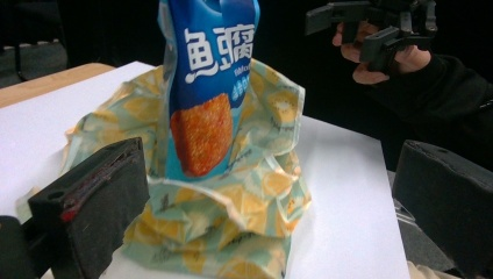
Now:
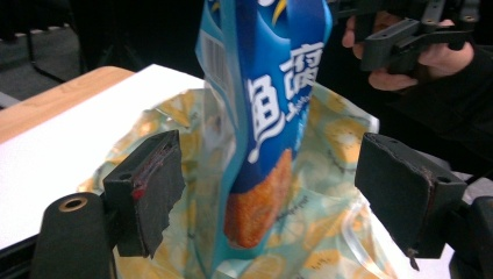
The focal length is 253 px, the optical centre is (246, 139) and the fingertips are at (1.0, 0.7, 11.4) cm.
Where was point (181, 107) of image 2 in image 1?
[154, 82]
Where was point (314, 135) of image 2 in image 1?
[262, 108]
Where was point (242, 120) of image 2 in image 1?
[179, 51]
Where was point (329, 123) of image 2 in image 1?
[271, 95]
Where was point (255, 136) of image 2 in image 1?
[191, 68]
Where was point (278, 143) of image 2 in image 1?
[213, 82]
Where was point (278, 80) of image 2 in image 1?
[212, 39]
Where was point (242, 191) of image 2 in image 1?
[183, 107]
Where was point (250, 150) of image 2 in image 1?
[186, 73]
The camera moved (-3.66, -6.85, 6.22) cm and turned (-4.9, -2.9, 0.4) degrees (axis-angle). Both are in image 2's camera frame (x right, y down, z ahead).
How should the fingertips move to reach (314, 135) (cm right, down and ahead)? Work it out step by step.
In image 1: (262, 108)
Lens distortion: small
Corrected for the turn = (262, 108) rotated by (4.9, 2.9, -0.4) degrees = (275, 85)
Disparity in y = 85 - 135 = -50 px
Pixels from centre = 85 - 139 = -54 px
Depth = (focal length · move down - pixels from centre · move ahead) / disparity = (253 · (-6.85) - (-54) · 6.22) / (-50) = (-1733.05 - (-335.88)) / (-50) = -1397.17 / (-50) = 27.9 cm
Right of the camera = (x - centre x) · depth / focal length = (314 - 246) · 27.9 / 253 = 7.5 cm
Down from the camera = (y - centre y) · depth / focal length = (135 - 139) · 27.9 / 253 = -0.4 cm
Offset = (right, down, depth) - fingertips = (7.5, -0.4, 27.9) - (1.0, 0.7, 11.4) = (6.5, -1.1, 16.5) cm
Would the fingertips close on that exact spot? no
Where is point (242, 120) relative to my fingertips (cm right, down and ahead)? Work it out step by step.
In image 1: (179, 51)
Lens distortion: small
Corrected for the turn = (179, 51) rotated by (4.9, 2.9, -0.4) degrees = (190, 28)
Disparity in y = 28 - 120 = -92 px
Pixels from centre = 28 - 139 = -111 px
Depth = (focal length · move down - pixels from centre · move ahead) / disparity = (253 · (-6.85) - (-111) · 6.22) / (-92) = (-1733.05 - (-690.42)) / (-92) = -1042.63 / (-92) = 11.3 cm
Right of the camera = (x - centre x) · depth / focal length = (242 - 246) · 11.3 / 253 = -0.2 cm
Down from the camera = (y - centre y) · depth / focal length = (120 - 139) · 11.3 / 253 = -0.8 cm
Offset = (right, down, depth) - fingertips = (-0.2, -0.8, 11.3) - (1.0, 0.7, 11.4) = (-1.2, -1.5, -0.1) cm
Would the fingertips close on that exact spot? maybe
